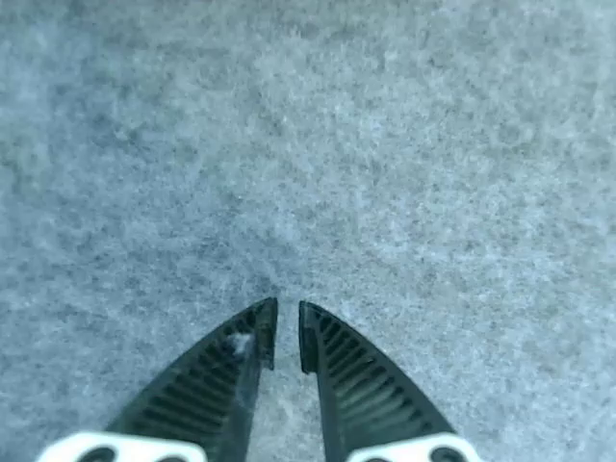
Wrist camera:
Given 20 cm, is the surface at x=45, y=196 nearer the camera than that? (yes/no)
Yes
Tell me the distance between the camera and the surface at x=20, y=238. Give it in centimetres. Reply in plain English.
The surface at x=20, y=238 is at a depth of 12.8 cm.
How far does the surface at x=569, y=325 lie from the point of view of this shot? Give it in centimetres. Reply in plain English.
Seen from the camera, the surface at x=569, y=325 lies at a depth of 14.2 cm.
Estimate how far from the lens the surface at x=437, y=62 is. Give it in centimetres. Reply in plain English.
The distance between the lens and the surface at x=437, y=62 is 14.8 cm.
How far from the camera would you say the surface at x=469, y=13 is? Give it in centimetres. Reply in plain English.
Along the camera's viewing axis, the surface at x=469, y=13 is 15.1 cm out.
I'd like the distance from the camera to the surface at x=307, y=275. Give it in centimetres. Reply in plain English.
From the viewpoint of this photo, the surface at x=307, y=275 is 13.5 cm away.
